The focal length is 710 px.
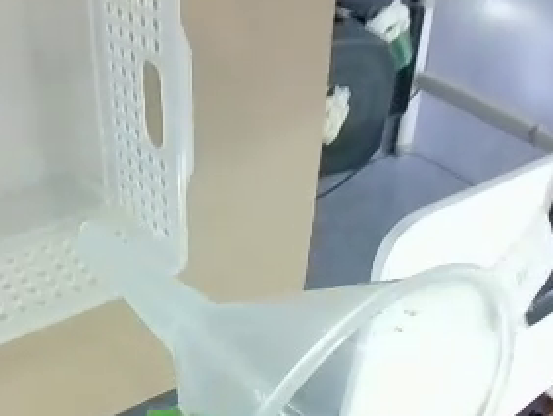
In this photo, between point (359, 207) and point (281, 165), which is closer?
point (281, 165)

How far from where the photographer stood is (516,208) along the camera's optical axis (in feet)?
2.947

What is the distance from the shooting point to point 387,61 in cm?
130.5

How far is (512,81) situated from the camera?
2333 mm

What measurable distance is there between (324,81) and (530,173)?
438 mm

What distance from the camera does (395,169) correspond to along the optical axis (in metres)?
2.056

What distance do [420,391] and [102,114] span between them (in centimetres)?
32.3

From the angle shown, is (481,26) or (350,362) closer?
(350,362)

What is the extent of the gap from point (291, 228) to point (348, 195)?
4.402 feet

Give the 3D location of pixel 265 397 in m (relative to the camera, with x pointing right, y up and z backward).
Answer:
(-0.001, -0.032, -0.116)

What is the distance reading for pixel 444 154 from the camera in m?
2.188

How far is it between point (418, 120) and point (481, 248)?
1.221 m

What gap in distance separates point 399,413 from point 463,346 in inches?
0.95

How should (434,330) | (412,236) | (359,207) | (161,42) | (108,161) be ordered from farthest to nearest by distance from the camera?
1. (359,207)
2. (412,236)
3. (108,161)
4. (161,42)
5. (434,330)

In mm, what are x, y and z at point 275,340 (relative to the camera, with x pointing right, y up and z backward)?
(0, -25, -133)

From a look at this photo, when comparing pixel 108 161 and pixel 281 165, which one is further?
pixel 281 165

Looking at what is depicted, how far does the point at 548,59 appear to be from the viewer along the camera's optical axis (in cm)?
243.5

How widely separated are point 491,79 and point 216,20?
1.945 meters

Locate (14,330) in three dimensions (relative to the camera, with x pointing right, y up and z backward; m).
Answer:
(-0.146, -0.068, -0.374)

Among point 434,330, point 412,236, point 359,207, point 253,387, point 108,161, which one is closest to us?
point 253,387

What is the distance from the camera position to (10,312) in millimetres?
383

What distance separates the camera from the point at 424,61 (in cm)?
194.5

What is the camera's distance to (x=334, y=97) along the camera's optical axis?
123.5 cm
